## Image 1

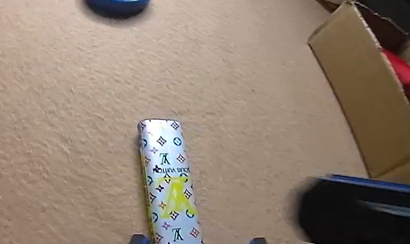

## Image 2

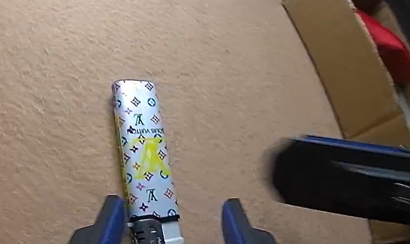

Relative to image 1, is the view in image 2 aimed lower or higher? lower
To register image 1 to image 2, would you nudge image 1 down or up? up
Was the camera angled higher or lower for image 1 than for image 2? higher
